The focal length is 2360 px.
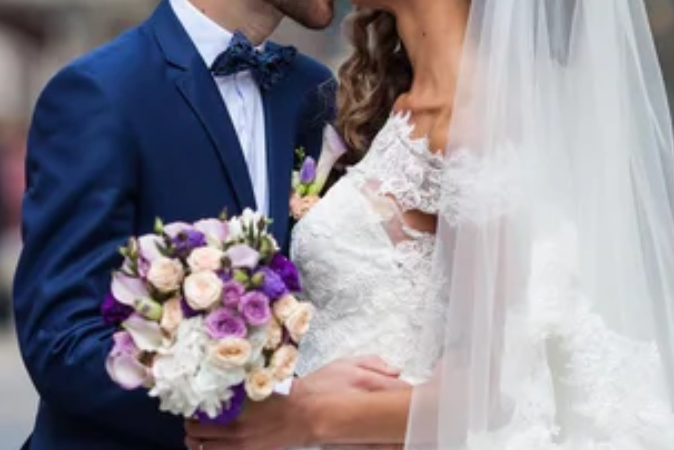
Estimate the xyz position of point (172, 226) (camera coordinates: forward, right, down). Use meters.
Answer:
(3.42, -0.24, 0.00)

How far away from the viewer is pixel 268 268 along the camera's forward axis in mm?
3433

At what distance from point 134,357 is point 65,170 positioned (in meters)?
0.40

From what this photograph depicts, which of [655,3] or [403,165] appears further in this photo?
[655,3]

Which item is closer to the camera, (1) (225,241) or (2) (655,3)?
(1) (225,241)

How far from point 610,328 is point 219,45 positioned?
0.79m

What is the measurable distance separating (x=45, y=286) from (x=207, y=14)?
57 cm

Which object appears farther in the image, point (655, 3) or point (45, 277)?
point (655, 3)

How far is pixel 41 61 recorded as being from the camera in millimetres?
32308

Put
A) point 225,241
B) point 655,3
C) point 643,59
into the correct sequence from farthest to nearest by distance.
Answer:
point 655,3 > point 643,59 > point 225,241

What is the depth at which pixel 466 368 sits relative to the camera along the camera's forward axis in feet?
12.0

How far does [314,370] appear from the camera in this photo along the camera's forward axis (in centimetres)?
374

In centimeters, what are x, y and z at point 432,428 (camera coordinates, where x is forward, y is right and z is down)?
(368, 15, 32)

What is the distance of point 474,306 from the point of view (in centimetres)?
366

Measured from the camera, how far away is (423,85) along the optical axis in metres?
3.88

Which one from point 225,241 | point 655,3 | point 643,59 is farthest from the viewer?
point 655,3

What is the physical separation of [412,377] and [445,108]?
1.43 feet

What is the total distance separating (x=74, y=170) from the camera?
3.65 m

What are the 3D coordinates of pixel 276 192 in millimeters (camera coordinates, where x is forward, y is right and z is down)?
(3874, -98, -53)

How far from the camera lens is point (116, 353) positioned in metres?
3.42

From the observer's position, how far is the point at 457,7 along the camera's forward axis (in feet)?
12.7

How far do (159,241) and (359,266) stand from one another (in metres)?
0.46

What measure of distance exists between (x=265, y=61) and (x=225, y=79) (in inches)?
2.8
